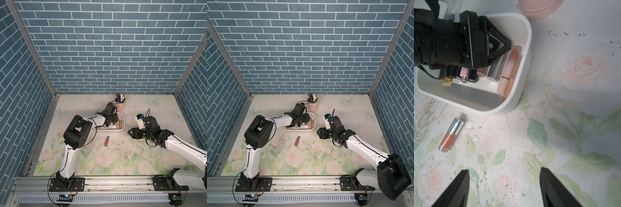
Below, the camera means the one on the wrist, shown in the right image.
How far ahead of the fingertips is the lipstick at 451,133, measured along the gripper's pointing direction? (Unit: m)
0.139

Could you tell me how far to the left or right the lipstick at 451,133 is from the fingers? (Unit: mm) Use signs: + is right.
-109

